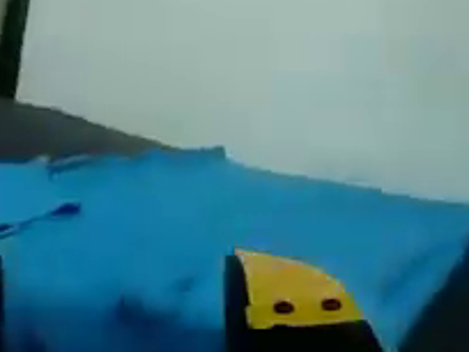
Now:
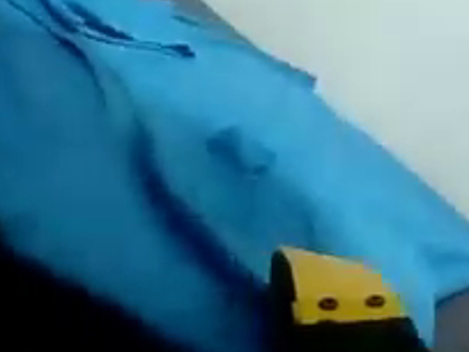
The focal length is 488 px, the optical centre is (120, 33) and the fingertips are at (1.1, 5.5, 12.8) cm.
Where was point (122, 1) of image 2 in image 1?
out of view
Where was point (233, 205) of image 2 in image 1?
out of view
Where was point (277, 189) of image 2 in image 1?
[199, 324]
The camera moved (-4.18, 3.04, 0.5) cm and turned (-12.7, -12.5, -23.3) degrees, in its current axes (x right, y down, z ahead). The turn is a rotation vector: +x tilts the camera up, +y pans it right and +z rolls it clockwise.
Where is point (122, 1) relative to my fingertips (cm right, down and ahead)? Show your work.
Same point in image 1: out of view, so can't triangulate
Estimated depth ≈ 37.8 cm
Right of the camera = (x − centre x) × depth / focal length = (122 − 120) × 37.8 / 488 = 0.2 cm
Down from the camera = (y − centre y) × depth / focal length = (1 − 33) × 37.8 / 488 = -2.5 cm
From the fingertips = (right, down, depth) − fingertips = (0.2, -2.5, 37.8) − (1.1, 5.5, 12.8) = (-0.9, -8.0, 25.0) cm
Between the fingers? no
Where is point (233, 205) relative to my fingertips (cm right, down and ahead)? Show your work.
Same point in image 1: out of view, so can't triangulate
Estimated depth ≈ 17.0 cm
Right of the camera ≈ 4.2 cm
Down from the camera ≈ 6.4 cm
From the fingertips = (right, down, depth) − fingertips = (4.2, 6.4, 17.0) − (1.1, 5.5, 12.8) = (3.1, 0.9, 4.2) cm
Between the fingers? no
